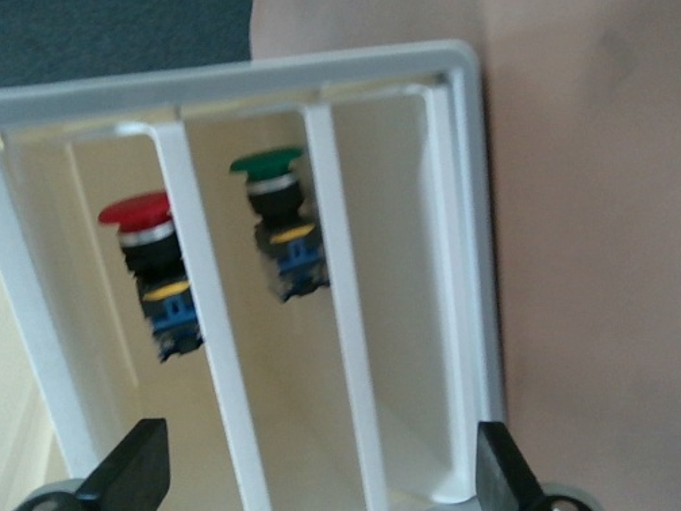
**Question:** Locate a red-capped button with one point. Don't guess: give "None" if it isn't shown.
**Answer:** [153, 269]

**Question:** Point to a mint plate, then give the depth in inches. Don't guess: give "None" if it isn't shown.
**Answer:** None

